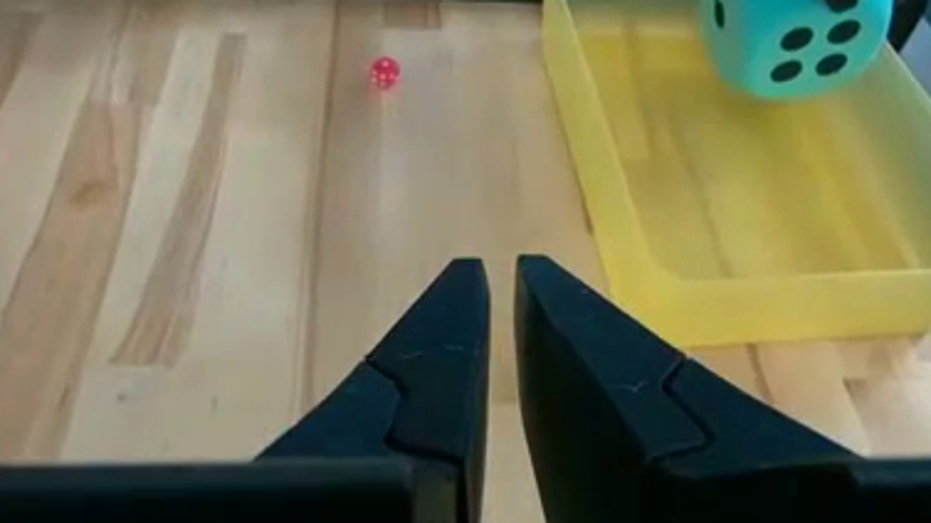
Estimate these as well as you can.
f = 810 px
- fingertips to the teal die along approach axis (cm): 31.1
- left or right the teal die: right
